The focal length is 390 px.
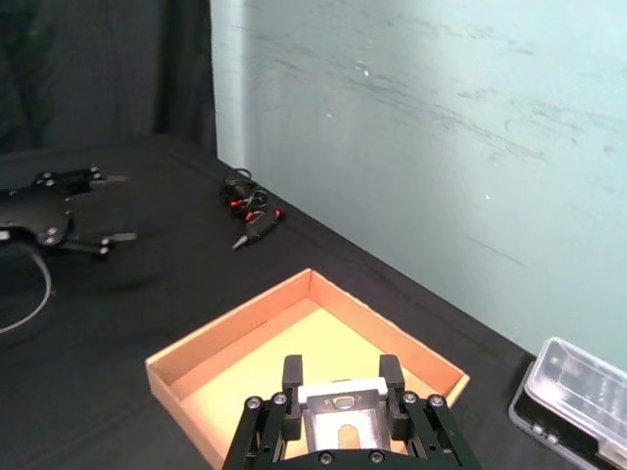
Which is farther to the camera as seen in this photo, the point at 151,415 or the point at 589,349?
the point at 589,349

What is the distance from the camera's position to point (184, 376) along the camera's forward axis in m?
0.352

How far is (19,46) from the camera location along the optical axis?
684 millimetres

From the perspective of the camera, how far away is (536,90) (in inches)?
22.89

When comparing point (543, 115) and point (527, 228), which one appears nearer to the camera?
point (543, 115)

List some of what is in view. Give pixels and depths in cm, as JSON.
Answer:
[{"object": "angle iron", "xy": [340, 412], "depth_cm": 14.8}]

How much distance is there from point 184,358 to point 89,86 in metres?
0.678

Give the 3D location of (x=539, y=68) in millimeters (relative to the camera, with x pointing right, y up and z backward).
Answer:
(338, 251, -570)

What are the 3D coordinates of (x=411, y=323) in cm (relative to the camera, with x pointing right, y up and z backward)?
(11.6, -10.3, -45.2)

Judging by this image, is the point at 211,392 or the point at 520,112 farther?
the point at 520,112

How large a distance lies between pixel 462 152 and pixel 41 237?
64.1cm

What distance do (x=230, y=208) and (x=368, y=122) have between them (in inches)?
14.98

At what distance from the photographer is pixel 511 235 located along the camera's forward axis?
26.64 inches

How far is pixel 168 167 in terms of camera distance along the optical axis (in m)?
0.702

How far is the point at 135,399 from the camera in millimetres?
328

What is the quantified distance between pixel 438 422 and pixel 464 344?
33.9 centimetres

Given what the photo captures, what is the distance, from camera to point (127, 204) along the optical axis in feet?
1.912

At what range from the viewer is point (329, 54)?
2.750 ft
